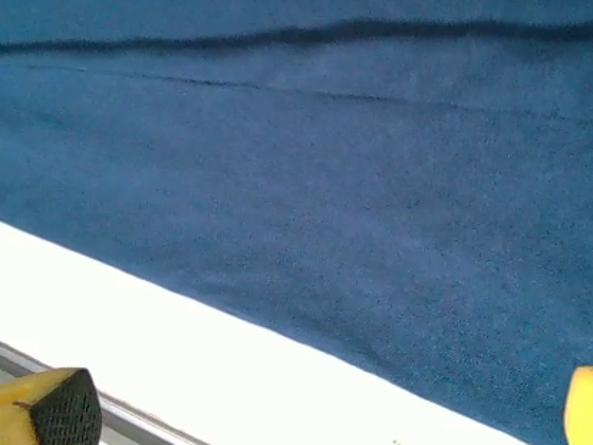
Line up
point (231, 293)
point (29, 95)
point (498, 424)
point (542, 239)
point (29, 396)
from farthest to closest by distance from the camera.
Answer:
point (29, 95)
point (231, 293)
point (498, 424)
point (542, 239)
point (29, 396)

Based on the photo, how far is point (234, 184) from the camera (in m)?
0.198

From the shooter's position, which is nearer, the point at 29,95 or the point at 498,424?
the point at 498,424

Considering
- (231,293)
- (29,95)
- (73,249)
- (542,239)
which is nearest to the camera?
(542,239)

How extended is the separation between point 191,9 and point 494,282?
4.91 inches

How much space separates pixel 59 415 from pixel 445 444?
5.77 inches

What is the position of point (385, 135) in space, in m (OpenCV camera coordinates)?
(0.025, -0.025, 0.157)

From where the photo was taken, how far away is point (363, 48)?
0.149 m

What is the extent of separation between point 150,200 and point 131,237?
0.026m

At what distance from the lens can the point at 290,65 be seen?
0.164 m

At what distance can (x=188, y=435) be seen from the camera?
0.293m

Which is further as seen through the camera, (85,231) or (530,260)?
(85,231)

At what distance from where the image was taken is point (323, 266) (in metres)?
0.191

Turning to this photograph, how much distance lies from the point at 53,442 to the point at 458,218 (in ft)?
0.365

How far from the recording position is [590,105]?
0.123 metres

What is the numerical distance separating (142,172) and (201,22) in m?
0.071

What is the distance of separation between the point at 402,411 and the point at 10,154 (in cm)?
21.1

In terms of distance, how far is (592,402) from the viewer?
8.5 cm

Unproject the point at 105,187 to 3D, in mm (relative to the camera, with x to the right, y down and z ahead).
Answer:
(-80, -15, 241)

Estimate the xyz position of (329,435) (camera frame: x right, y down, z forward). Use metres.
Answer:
(0.013, 0.084, 0.230)

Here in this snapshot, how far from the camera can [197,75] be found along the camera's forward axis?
186 millimetres

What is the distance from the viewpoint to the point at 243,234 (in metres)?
0.206

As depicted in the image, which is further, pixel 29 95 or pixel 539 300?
pixel 29 95
